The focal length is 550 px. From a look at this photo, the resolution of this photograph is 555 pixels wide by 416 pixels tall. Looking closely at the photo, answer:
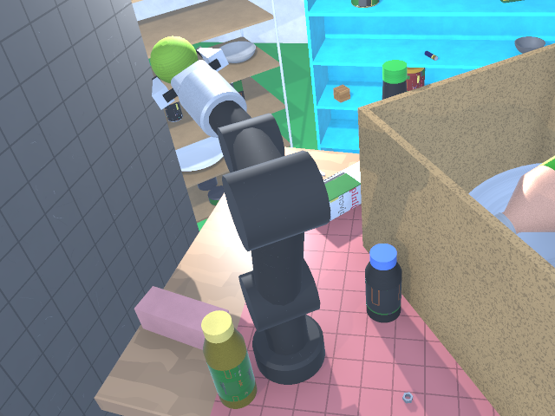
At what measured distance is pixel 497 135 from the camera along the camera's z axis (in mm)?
732

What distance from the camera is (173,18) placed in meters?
1.80

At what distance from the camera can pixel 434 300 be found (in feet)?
2.00

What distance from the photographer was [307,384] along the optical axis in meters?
0.61

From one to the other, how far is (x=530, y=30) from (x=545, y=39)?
5.7cm

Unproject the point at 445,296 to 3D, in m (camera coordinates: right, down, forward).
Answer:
(0.178, 0.094, 0.582)

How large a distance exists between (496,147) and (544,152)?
94 millimetres

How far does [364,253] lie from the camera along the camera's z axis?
2.481 ft

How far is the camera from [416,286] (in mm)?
643

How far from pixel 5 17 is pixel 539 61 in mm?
660

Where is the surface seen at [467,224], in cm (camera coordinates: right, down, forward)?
(17.1, 1.5, 49.1)

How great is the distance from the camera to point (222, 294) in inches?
28.86

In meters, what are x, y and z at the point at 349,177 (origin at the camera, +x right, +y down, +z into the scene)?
(0.108, -0.046, 0.828)

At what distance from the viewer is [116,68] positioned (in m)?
0.89

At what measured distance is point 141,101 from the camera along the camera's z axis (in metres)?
0.97
